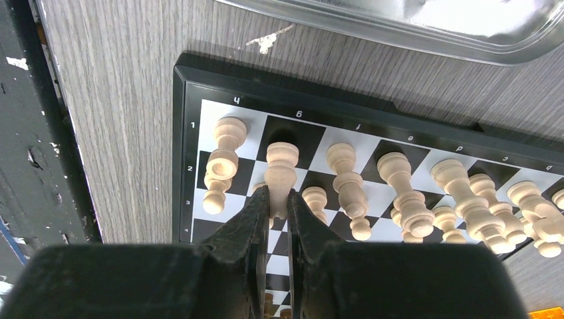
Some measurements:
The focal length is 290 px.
the chessboard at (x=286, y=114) ahead of fingertips along the gripper's axis:
3 cm.
the shiny silver tray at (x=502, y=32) left-right offset relative to the gripper:
11 cm right.
TCP approach distance the shiny silver tray:
5 cm.
